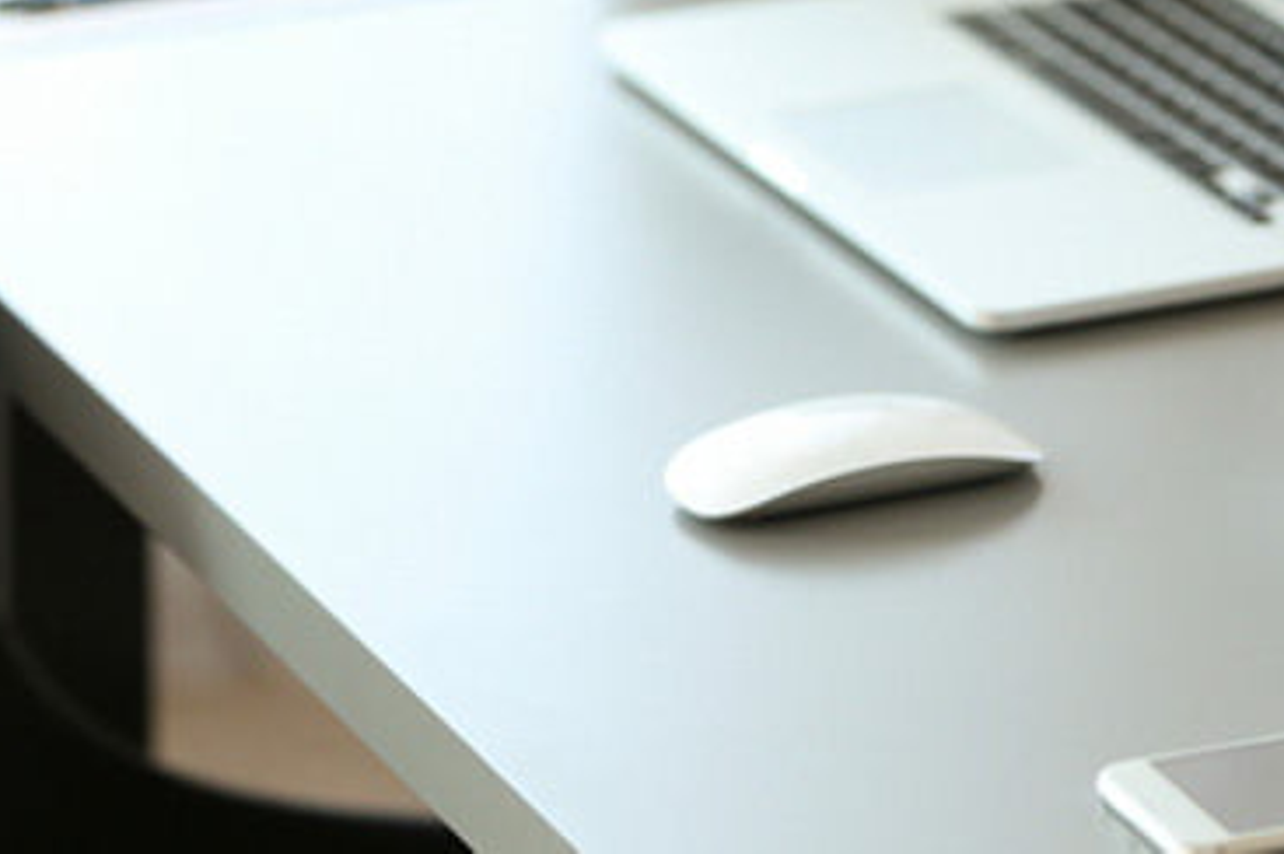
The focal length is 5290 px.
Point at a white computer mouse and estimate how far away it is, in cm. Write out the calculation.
Pixel: (841, 456)
Endpoints: (666, 474), (1033, 442)
Size in pixels = √((1033 − 666)² + (474 − 442)²) = 368 px
Real size ≈ 10.6 cm
Distance = focal length × real size ÷ size in pixels = 5290 × 10.6 ÷ 368 = 152.4 cm
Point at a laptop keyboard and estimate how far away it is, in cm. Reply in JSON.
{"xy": [1236, 99], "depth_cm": 181.4}
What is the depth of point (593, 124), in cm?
182.5
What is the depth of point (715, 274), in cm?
168.8
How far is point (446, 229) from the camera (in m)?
1.723
